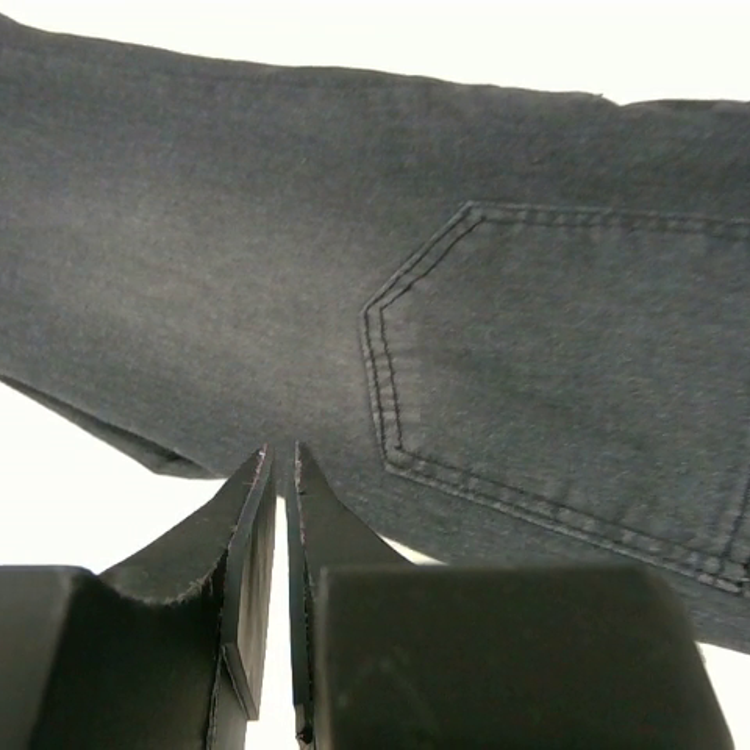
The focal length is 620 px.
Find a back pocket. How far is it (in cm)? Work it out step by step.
Location: (582, 391)
Endpoints: (573, 535), (593, 208)
Apparent size = √((593 − 573)² + (535 − 208)²) = 328 px
Real size ≈ 12.2 cm
Depth = focal length × real size ÷ apparent size = 620 × 12.2 ÷ 328 = 23.1 cm
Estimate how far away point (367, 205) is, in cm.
26.8
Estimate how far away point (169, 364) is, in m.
0.273
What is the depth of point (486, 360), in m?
0.238
